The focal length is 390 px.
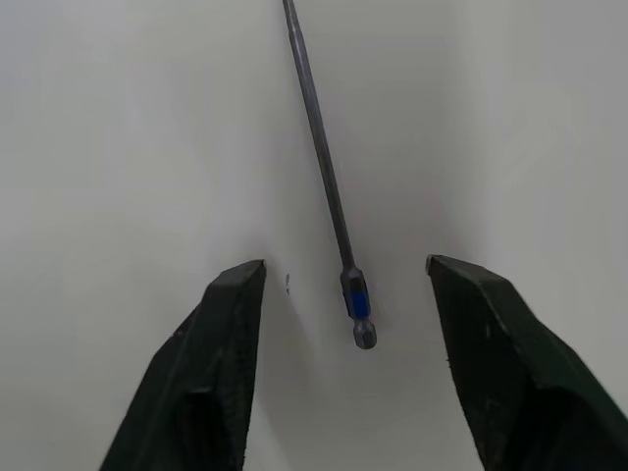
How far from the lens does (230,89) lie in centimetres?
9.4

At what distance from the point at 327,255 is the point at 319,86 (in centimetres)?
4.4

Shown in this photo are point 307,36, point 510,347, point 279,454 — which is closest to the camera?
point 510,347

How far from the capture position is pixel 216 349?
6.5 centimetres

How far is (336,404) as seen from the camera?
4.41 inches

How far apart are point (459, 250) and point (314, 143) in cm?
5.1

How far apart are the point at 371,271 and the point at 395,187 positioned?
0.077 feet

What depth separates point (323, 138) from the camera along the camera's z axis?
3.86 inches

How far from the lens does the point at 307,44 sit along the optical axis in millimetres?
91

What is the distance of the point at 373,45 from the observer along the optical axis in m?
0.09

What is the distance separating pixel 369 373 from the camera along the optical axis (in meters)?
0.11

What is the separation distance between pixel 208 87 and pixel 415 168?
2.21 inches

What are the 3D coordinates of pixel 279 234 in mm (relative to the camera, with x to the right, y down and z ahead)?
(-8, 0, 104)

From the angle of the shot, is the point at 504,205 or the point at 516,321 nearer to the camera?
the point at 516,321

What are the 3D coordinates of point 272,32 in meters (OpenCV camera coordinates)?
(-0.009, -0.048, 0.091)

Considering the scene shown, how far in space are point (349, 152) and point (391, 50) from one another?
0.03 m

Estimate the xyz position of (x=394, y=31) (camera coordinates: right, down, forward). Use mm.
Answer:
(21, -49, 92)

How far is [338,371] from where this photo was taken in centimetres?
11.0

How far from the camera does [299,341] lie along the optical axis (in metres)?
0.11

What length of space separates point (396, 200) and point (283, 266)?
0.116 ft

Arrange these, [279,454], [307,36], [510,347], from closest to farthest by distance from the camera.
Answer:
1. [510,347]
2. [307,36]
3. [279,454]

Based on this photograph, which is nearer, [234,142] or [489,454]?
[489,454]

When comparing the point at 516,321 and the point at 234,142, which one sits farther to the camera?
the point at 234,142
